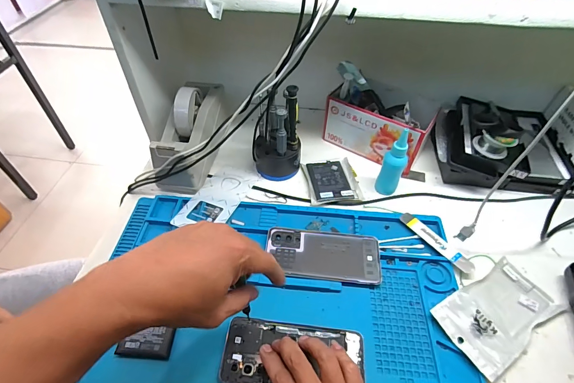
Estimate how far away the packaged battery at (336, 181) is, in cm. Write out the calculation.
Opposite edges: (308, 188), (358, 181)
Actual size across the line of sight ≈ 8.6 cm
Size in pixels = √((358 - 308)² + (188 - 181)²) = 50 px
Focal length ≈ 320 px
Depth = focal length × actual size / size in pixels = 320 × 8.6 / 50 = 55.0 cm
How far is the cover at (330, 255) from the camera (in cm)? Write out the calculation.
Opposite edges: (266, 249), (380, 262)
Actual size across the line of sight ≈ 16.1 cm
Size in pixels = √((380 - 266)² + (262 - 249)²) = 115 px
Depth = focal length × actual size / size in pixels = 320 × 16.1 / 115 = 44.8 cm
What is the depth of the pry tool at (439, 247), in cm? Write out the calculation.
Opposite edges: (402, 214), (474, 273)
Actual size across the line of sight ≈ 13.3 cm
Size in pixels = √((474 - 402)² + (273 - 214)²) = 93 px
Depth = focal length × actual size / size in pixels = 320 × 13.3 / 93 = 45.8 cm
